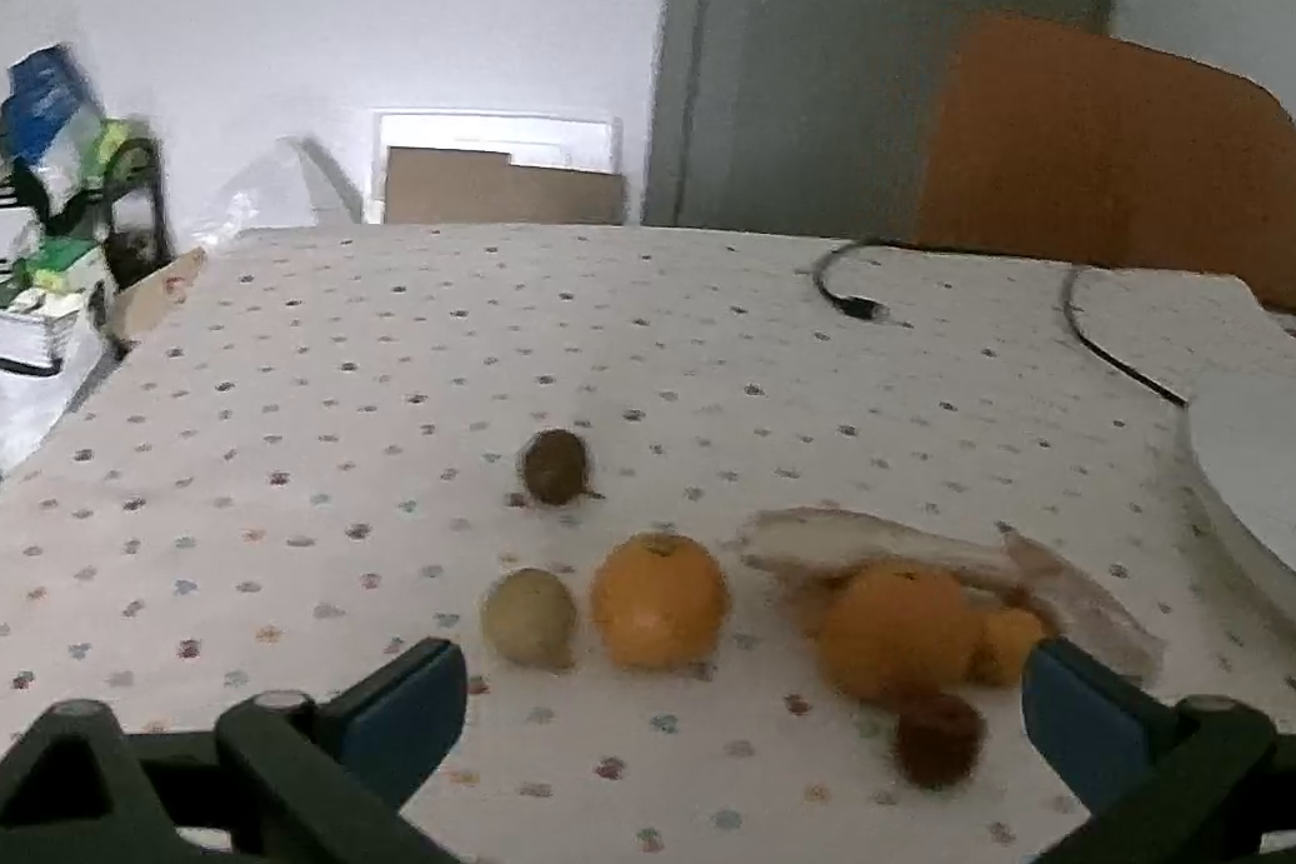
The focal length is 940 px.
Question: Using the dark brown fruit @ x=556, y=465 as the anchor, say whether the small reddish fruit @ x=939, y=739 is right or left of it in the image.
Answer: right

Question: The pale green fruit @ x=529, y=618 wider than 1.7 cm? Yes or no?
Answer: yes

Question: how far and which way, in camera directions (left/right, up/down, forward/back), is the plate @ x=1284, y=469 from the dark brown fruit @ x=556, y=465? Give it in cm. Use signs: + is left and down and forward.
Answer: (-30.8, +0.6, +7.0)

Question: With the small reddish fruit @ x=939, y=739 as the reference, is the plate @ x=1284, y=469 down or up on screen?
Answer: up

Question: Should the banana go down or up in the frame in order to reach the small reddish fruit @ x=939, y=739?
Answer: down

Question: In the picture, would the plate @ x=1284, y=469 be moved right or left to get to the banana?
Answer: left

